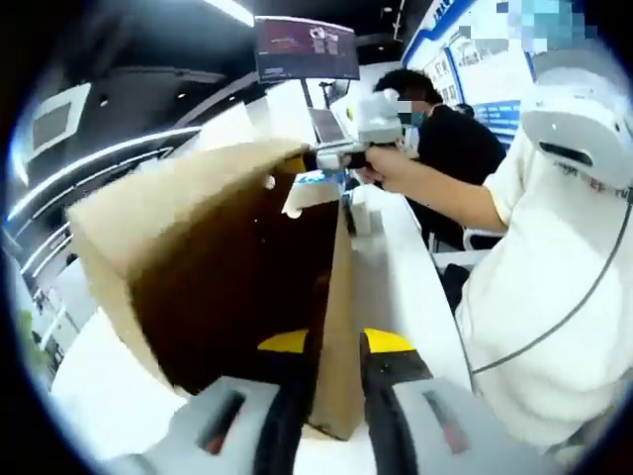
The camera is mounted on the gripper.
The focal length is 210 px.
the depth at the surface at column 489, row 225? A rough figure will do.
298 mm
The surface at column 290, row 135 — depth? A rough figure will do.
4287 mm
Estimate the real-world distance between the surface at column 398, row 315 and the surface at column 489, row 225. A rough figure will do.
251 mm
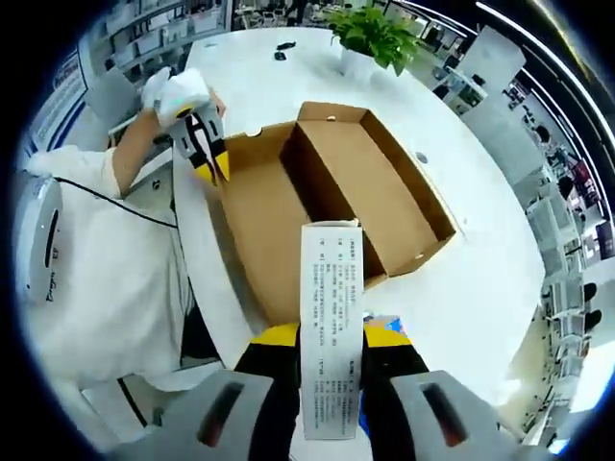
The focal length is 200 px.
the depth at the surface at column 160, row 259? A rough figure will do.
264 mm
The surface at column 335, row 164 — depth? A rough figure will do.
293 mm
Estimate the real-world distance between the surface at column 160, row 259 and the surface at column 335, row 164. A rough figure will do.
336 mm
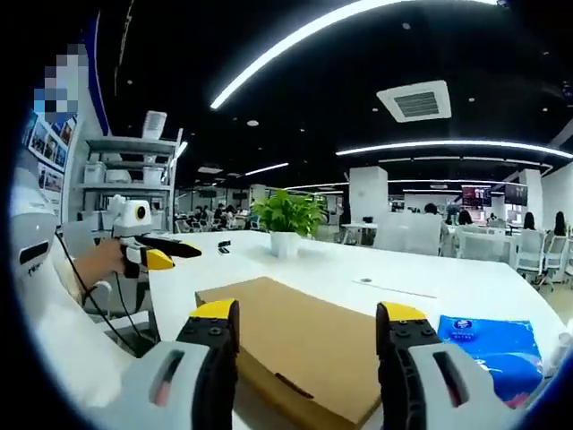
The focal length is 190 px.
the depth at the surface at column 382, row 124? A rough figure will do.
2885 mm
The surface at column 383, row 216 — depth? A rough figure will do.
1243 mm
Estimate the real-world distance between the surface at column 345, row 198 and the surface at column 395, row 206. A rough figure will do.
1716 mm
